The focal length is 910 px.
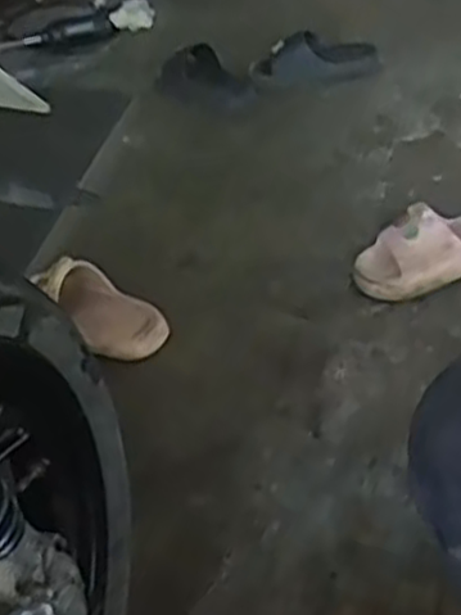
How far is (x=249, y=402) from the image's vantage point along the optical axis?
110.4 cm

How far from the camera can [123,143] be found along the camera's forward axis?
1.651 meters

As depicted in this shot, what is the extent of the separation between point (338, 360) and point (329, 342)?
3.6cm

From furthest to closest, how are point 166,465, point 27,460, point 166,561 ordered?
point 166,465 → point 166,561 → point 27,460

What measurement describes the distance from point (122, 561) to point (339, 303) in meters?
0.517

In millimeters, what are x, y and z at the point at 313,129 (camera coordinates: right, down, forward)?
(138, -292, 1507)

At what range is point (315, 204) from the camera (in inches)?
56.02

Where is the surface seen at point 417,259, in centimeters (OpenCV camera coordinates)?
(24.6, -6.2, 118.7)

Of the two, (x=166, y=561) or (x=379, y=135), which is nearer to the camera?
(x=166, y=561)

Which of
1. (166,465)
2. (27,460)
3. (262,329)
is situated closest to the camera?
(27,460)

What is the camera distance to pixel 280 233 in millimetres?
1423

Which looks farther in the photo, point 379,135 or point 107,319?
point 379,135

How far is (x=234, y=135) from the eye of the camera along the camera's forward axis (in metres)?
1.561

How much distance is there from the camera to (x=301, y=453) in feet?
3.430

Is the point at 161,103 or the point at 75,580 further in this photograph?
the point at 161,103

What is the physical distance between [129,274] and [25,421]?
59.1 centimetres

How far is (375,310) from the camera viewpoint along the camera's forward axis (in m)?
1.188

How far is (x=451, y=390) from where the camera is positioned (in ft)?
1.462

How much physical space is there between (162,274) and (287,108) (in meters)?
0.406

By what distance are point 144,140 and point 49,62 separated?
0.531m

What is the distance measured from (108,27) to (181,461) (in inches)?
49.98

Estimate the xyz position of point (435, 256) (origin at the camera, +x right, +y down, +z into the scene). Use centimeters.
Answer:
(26.9, -6.7, 118.5)

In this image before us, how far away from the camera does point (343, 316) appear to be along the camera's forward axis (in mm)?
1190
